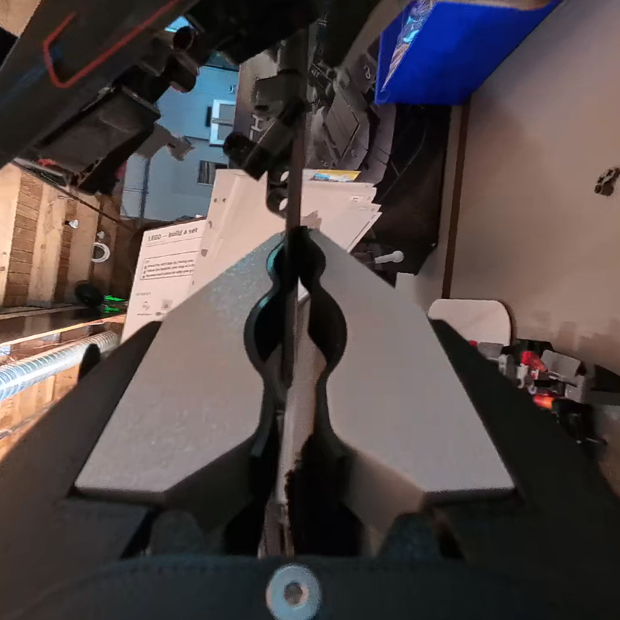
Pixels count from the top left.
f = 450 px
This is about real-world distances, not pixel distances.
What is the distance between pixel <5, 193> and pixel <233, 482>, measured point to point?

I'd say 521.1 cm.

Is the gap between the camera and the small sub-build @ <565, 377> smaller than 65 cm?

yes

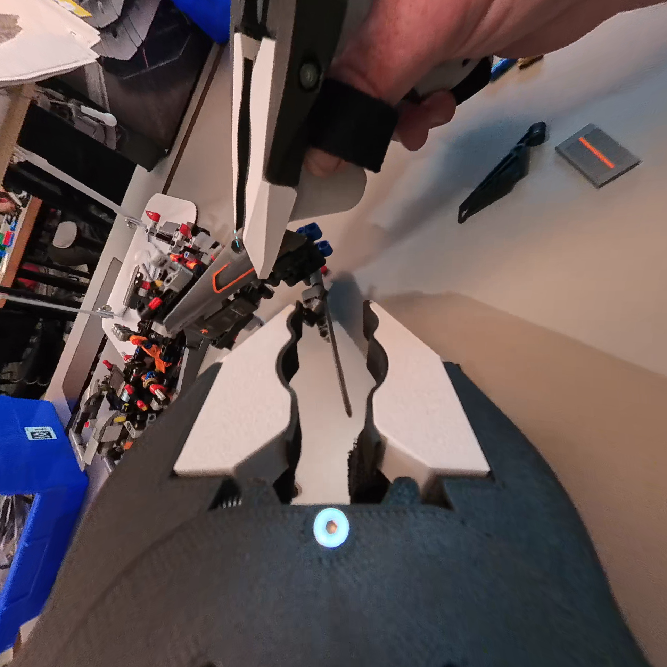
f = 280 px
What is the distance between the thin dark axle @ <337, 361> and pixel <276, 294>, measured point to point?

I'd say 9.1 cm.

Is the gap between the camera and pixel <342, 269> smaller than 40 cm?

yes

